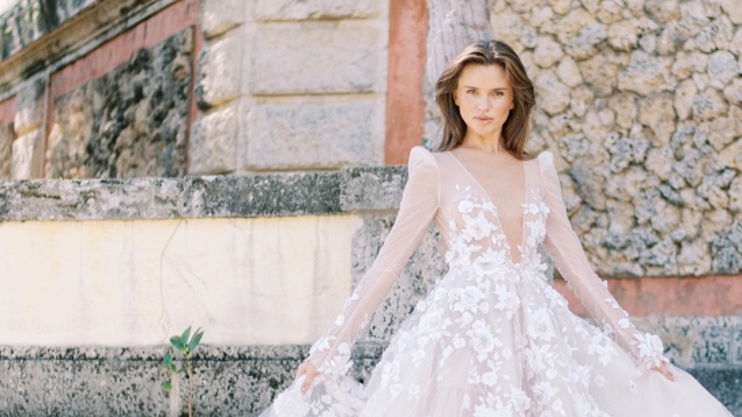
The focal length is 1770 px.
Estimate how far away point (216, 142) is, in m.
9.91
